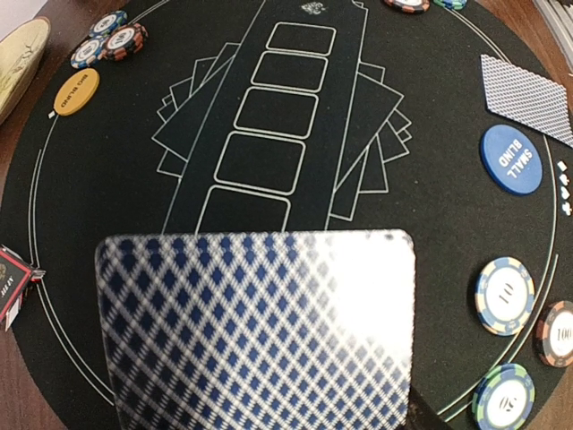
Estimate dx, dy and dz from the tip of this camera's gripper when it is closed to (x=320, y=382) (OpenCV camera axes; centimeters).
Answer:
(0.4, -2.3, -4.1)

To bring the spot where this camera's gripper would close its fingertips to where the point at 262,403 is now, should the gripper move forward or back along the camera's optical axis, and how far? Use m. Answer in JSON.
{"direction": "back", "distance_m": 0.045}

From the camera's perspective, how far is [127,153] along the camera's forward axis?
0.172 metres

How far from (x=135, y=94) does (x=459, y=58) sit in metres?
0.242

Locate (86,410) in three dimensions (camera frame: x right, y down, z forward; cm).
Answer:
(-12.6, 11.3, 12.8)

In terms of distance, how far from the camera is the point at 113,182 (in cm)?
16.7

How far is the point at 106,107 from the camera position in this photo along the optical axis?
0.185m

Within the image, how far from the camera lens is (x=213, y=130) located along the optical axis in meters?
0.171

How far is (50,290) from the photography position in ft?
0.492

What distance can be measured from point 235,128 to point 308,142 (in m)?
0.045

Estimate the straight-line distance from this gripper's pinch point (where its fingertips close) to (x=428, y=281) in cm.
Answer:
8.5

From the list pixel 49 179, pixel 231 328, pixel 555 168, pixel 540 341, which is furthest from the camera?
pixel 49 179

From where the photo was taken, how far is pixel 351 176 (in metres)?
0.158

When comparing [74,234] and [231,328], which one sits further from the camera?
[74,234]

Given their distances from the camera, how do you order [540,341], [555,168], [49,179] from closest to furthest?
[540,341], [555,168], [49,179]

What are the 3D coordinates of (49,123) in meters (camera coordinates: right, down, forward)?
(-0.209, -0.086, 0.189)

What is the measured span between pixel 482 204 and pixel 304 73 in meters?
0.136

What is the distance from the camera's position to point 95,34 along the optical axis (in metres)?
0.209

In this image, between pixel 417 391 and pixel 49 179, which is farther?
pixel 49 179

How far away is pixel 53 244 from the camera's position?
0.158 metres

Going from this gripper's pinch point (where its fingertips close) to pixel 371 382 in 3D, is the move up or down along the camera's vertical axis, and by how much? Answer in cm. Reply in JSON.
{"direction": "up", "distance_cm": 2.0}

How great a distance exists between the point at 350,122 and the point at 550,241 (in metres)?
0.146

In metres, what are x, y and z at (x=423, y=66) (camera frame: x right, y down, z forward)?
(0.090, -0.110, 0.178)

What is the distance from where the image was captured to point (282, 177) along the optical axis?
160 mm

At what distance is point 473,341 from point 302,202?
11.8 centimetres

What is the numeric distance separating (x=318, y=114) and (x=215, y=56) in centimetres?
9.3

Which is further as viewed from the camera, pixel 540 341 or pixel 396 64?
pixel 396 64
